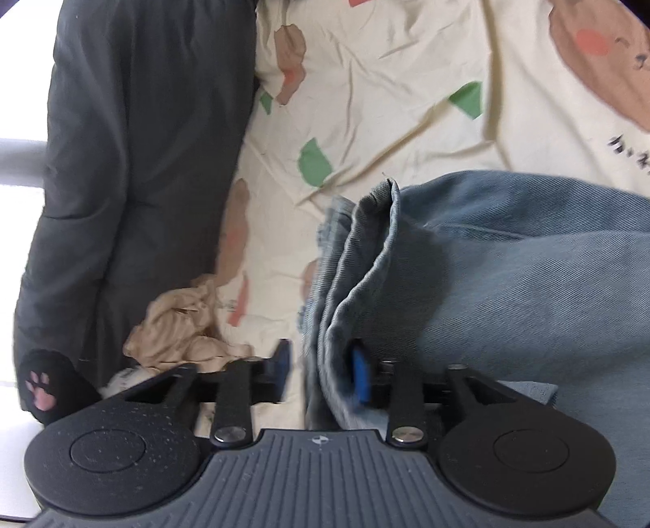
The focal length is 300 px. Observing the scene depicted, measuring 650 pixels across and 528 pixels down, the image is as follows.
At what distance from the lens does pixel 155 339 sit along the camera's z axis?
1.687ft

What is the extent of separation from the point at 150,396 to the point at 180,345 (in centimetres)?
51.1

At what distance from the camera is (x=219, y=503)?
1.45 inches

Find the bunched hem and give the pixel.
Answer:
(366,252)

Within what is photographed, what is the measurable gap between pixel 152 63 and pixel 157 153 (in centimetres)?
17.4

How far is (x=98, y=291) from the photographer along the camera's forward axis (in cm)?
50.0

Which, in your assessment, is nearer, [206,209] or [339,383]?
[339,383]

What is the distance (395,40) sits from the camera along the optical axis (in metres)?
0.286

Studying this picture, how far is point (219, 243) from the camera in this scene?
0.592m

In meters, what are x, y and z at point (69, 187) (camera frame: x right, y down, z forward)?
(-0.459, -0.159, 0.386)

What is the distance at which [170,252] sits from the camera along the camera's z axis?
1.763 feet

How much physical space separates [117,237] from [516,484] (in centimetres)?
63.0

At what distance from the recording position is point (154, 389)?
72 mm

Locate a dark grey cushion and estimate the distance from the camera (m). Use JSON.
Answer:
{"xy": [122, 163], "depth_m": 0.426}

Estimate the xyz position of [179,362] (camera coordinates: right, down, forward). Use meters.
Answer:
(-0.271, 0.163, 0.511)

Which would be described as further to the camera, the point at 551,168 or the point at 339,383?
the point at 551,168

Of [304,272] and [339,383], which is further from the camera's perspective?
[304,272]

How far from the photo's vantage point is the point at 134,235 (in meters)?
0.493

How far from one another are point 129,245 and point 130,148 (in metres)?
0.186
